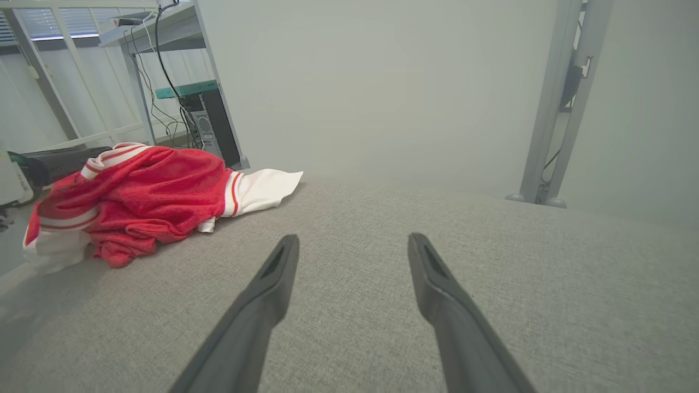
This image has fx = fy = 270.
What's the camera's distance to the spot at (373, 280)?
0.204 m.

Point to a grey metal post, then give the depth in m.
(552, 98), 0.466 m

